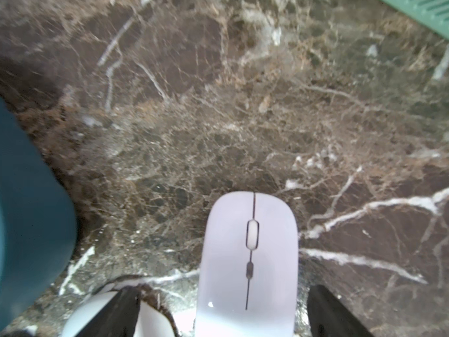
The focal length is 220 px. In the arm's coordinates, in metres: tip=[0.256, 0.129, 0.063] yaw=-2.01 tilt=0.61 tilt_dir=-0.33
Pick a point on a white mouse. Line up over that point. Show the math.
White mouse: pixel (247, 306)
Going straight down, the gripper lands at: (225, 276)
Offset right in the image: about 0.012 m
Offset up in the image: about -0.015 m
Image right, in the arm's axes = (cos(yaw), sin(yaw)) = (cos(-2.01), sin(-2.01)) = (-0.425, -0.905)
Image up, in the arm's axes = (-sin(yaw), cos(yaw)) = (0.905, -0.425)
Move = offset right * image right + offset up * image up = 0.012 * (-0.425, -0.905) + (-0.015) * (0.905, -0.425) = (-0.019, -0.004) m
Target = tip + move = (0.256, 0.129) + (-0.019, -0.004) = (0.237, 0.125) m
Length of the move = sqrt((-0.019)^2 + (-0.004)^2) = 0.019 m
Lined up before moving (within 0.02 m)? 0.019 < 0.02, so yes
